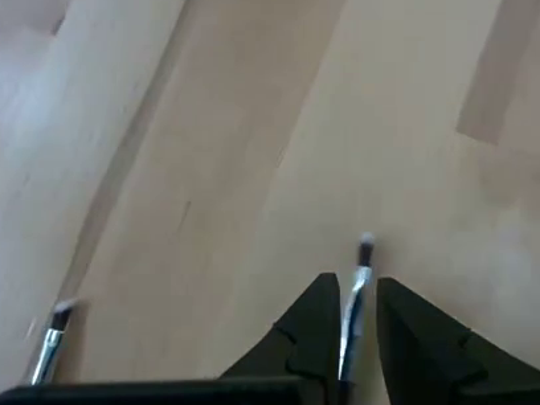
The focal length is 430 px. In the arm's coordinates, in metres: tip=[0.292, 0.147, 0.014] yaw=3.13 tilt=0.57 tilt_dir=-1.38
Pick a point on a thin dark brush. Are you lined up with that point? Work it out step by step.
Thin dark brush: pixel (356, 305)
Going straight down, the gripper lands at: (363, 295)
Gap right in the image: about -0.002 m
Gap up in the image: about -0.003 m
Image right, in the arm's axes = (cos(yaw), sin(yaw)) = (cos(3.13), sin(3.13)) = (-1.000, 0.012)
Image up, in the arm's axes = (-sin(yaw), cos(yaw)) = (-0.012, -1.000)
Move = gap right * image right + gap up * image up = -0.002 * (-1.000, 0.012) + (-0.003) * (-0.012, -1.000) = (0.002, 0.003) m
Target = tip + move = (0.292, 0.147) + (0.002, 0.003) = (0.294, 0.150) m
Length of the move = sqrt(0.002^2 + 0.003^2) = 0.004 m
Lined up (within 0.02 m)? 0.004 < 0.02, so yes
